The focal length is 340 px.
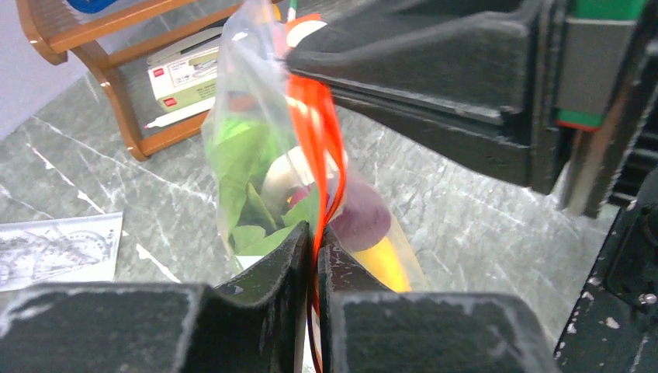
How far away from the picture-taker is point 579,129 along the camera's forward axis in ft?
0.224

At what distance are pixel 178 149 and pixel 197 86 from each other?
0.087m

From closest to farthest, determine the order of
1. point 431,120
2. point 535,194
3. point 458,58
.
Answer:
point 458,58, point 431,120, point 535,194

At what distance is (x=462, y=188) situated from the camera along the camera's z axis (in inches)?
16.01

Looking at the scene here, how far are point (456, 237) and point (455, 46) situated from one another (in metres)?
0.352

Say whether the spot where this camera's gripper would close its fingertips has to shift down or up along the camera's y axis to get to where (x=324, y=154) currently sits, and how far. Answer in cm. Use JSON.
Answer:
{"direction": "up", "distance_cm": 2.9}

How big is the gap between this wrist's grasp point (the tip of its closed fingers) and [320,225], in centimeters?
3.1

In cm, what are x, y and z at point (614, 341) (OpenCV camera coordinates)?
(28.8, 15.4, 33.4)

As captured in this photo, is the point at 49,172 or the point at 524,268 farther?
the point at 49,172

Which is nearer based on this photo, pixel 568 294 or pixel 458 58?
pixel 458 58

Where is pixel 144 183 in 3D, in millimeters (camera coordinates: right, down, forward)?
(-235, -7, 426)

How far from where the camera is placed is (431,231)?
38.7 cm

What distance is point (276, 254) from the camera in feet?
0.333

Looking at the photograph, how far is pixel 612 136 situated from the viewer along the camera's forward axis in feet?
0.207

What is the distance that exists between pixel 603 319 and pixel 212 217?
44.1 centimetres

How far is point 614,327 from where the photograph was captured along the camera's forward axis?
0.339 m

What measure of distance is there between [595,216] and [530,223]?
0.339 m

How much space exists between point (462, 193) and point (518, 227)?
0.072 metres

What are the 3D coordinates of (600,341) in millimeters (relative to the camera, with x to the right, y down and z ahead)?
(275, 154, 335)

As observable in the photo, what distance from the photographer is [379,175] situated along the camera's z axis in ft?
1.372

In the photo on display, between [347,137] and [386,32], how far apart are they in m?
0.350

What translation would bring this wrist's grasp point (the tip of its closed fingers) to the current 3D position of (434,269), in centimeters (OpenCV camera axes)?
(12.5, 7.2, 22.2)

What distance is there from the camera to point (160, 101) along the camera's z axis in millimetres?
415

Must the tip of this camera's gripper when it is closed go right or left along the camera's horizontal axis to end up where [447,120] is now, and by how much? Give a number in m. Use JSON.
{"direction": "right", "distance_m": 0.036}

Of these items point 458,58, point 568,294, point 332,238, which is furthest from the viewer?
point 568,294

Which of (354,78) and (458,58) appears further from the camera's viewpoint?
(354,78)

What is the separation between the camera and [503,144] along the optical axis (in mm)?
78
